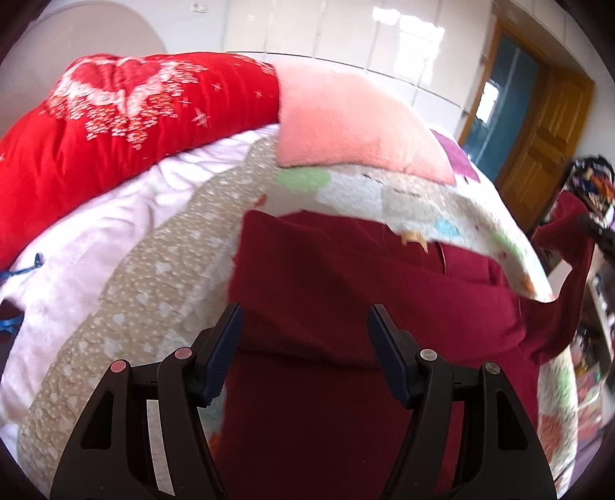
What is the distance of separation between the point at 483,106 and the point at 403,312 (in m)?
3.118

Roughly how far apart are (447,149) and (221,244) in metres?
0.775

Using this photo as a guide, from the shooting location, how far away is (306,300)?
18.9 centimetres

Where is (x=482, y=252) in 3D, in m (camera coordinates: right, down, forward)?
(0.299, 0.001, 0.315)

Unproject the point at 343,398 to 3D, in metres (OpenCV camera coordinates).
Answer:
(0.028, 0.108, 0.148)

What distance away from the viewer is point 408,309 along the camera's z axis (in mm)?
211

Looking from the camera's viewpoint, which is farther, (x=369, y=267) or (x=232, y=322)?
(x=369, y=267)

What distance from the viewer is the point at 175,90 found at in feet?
0.932

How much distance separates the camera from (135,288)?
182mm

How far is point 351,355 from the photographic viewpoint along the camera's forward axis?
6.61 inches

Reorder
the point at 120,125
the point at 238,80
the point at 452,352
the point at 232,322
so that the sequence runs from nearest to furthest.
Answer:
the point at 232,322 < the point at 452,352 < the point at 120,125 < the point at 238,80

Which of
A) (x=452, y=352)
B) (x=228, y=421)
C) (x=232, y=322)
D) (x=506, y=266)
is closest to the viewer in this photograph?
(x=232, y=322)

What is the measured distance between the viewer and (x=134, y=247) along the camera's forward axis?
0.211 m

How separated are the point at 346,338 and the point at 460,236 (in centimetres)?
29.6

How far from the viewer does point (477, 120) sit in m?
1.937

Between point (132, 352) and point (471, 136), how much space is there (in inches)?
129.23

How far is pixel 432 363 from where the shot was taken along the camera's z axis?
0.068m

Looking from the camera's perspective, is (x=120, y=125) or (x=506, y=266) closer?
(x=120, y=125)

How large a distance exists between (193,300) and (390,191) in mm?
346

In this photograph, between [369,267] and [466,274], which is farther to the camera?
[466,274]

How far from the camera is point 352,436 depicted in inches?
4.99

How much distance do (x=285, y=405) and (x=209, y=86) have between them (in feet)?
1.601

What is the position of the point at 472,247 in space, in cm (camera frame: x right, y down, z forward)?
(28.0, -0.8, 32.2)
